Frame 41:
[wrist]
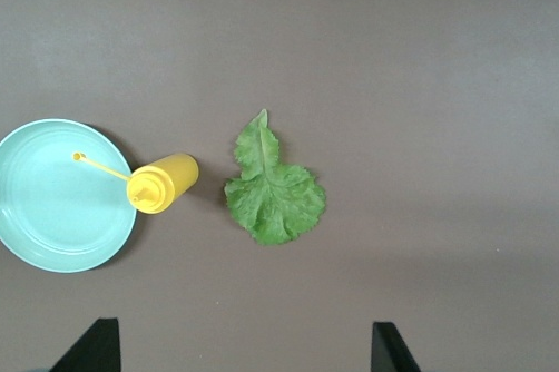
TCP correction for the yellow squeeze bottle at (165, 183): Left by 3.7 inches and up by 0.9 inches.
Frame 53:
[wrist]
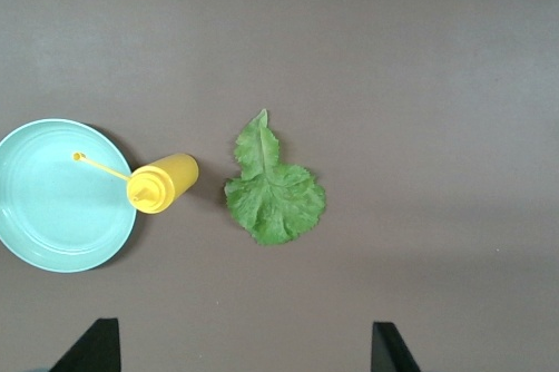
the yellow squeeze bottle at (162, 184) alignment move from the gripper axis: Left by 3.8 inches and up by 0.9 inches.
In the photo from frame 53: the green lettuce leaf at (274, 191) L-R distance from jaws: Right by 0.4 inches.
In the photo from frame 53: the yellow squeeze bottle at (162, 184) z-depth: 16.2 inches.
